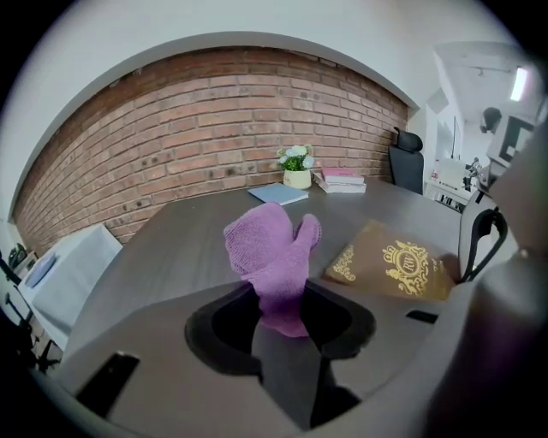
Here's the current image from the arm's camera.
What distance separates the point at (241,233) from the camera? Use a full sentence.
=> The image puts the point at (241,233) at a depth of 8 cm.
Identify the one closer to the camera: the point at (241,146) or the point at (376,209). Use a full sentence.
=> In the depth comparison of the point at (241,146) and the point at (376,209), the closer one is the point at (376,209).
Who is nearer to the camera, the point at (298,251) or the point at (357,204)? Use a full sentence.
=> Of the point at (357,204) and the point at (298,251), the one nearer the lens is the point at (298,251).
